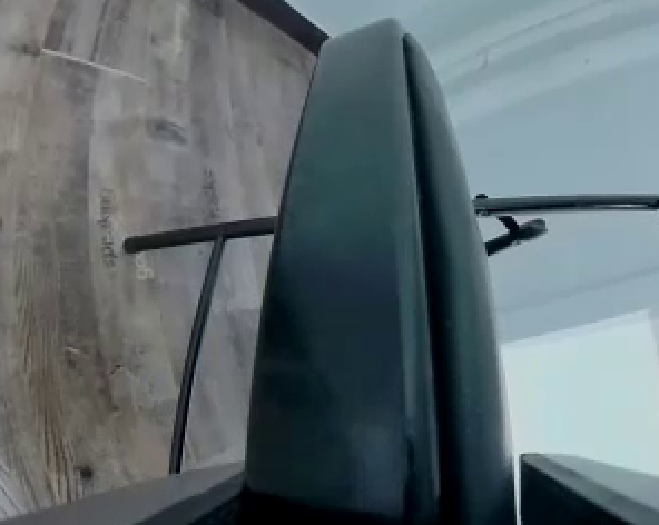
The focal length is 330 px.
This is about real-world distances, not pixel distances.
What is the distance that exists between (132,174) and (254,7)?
30.09 inches

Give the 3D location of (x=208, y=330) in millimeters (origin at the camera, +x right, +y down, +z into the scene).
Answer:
(-213, 114, 579)

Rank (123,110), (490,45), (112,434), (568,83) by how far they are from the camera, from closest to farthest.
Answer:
1. (112,434)
2. (123,110)
3. (568,83)
4. (490,45)

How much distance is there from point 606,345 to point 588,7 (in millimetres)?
1198

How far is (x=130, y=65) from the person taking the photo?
606 millimetres

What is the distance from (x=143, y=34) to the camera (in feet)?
2.113

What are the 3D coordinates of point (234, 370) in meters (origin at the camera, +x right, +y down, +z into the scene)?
(-0.174, 0.190, 0.587)

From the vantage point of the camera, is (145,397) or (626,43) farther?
(626,43)

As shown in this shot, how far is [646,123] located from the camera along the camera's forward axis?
71.7 centimetres

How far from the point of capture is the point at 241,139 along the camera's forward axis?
0.790m

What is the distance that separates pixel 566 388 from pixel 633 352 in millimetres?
317

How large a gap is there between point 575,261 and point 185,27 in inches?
49.20

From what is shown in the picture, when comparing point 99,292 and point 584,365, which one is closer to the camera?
point 99,292

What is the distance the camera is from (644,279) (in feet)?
2.367

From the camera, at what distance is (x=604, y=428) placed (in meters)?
0.998

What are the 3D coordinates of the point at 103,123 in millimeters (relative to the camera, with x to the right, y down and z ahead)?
(-396, -244, 539)

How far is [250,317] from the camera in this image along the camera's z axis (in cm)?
65.5

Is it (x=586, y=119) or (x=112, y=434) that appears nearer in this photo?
(x=112, y=434)

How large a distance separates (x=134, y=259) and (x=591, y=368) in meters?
1.527

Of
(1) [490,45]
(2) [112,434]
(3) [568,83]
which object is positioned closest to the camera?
(2) [112,434]

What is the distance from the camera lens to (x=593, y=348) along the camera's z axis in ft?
3.479

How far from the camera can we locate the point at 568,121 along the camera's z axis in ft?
2.871

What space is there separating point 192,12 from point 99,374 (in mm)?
864
